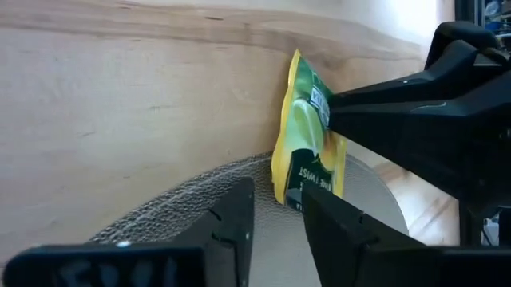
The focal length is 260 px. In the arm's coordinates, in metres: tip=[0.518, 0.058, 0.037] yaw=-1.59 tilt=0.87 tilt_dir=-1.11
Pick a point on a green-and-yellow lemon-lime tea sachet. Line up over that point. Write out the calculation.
Green-and-yellow lemon-lime tea sachet: pixel (309, 154)
Spot straight below the gripper: (259, 187)
Error right in the picture ~ 0.024 m
Error up in the picture ~ 0.014 m
Picture right, in the arm's axes = (cos(yaw), sin(yaw)) = (cos(-1.59), sin(-1.59)) = (-0.019, -1.000)
Picture up, in the arm's axes = (-sin(yaw), cos(yaw)) = (1.000, -0.019)
Move = error right * picture right + error up * picture up = 0.024 * (-0.019, -1.000) + 0.014 * (1.000, -0.019) = (0.014, -0.024) m
Target = tip + move = (0.518, 0.058) + (0.014, -0.024) = (0.532, 0.034) m
Length of the move = sqrt(0.014**2 + (-0.024)**2) = 0.028 m
Lined up to begin with (within 0.02 m)? 0.028 >= 0.02, so no
